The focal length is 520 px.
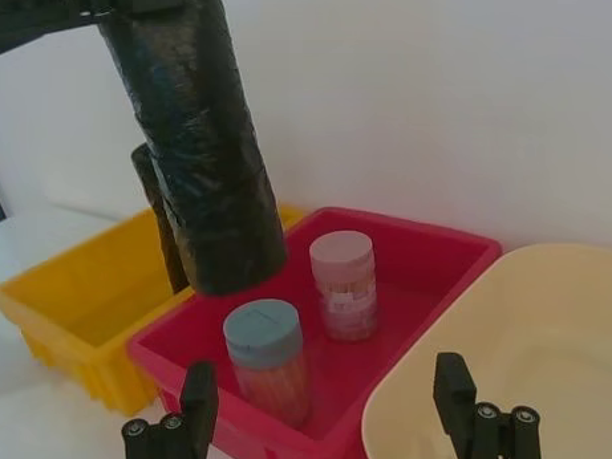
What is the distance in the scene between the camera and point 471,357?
359mm

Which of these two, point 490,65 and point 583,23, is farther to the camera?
point 490,65

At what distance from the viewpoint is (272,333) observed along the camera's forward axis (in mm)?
323

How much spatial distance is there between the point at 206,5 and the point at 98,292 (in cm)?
39.5

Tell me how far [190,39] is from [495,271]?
0.881 ft

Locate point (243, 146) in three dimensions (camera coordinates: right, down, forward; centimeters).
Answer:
(-2.6, -3.4, 21.6)

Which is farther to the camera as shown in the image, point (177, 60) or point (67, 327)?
point (67, 327)

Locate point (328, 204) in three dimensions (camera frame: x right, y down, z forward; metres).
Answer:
(0.022, -0.024, 0.520)

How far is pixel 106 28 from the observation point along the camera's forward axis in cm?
18.7

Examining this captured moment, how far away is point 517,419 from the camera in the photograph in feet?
0.469

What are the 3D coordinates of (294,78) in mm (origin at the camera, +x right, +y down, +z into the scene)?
(-11, -135, 476)

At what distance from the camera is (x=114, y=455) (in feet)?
1.173

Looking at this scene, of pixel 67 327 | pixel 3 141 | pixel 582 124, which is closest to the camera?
pixel 582 124

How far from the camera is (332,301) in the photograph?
40.9cm

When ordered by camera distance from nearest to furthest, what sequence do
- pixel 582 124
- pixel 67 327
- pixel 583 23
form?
pixel 583 23 → pixel 582 124 → pixel 67 327

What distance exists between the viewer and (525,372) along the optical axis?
37.5 cm

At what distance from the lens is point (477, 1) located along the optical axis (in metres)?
0.363

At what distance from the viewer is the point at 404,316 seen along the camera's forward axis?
445 mm

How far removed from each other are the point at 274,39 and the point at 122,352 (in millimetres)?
293

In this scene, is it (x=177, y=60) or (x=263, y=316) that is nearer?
(x=177, y=60)

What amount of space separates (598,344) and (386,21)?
0.954ft

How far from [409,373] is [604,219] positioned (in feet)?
0.653

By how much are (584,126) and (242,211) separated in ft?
0.864
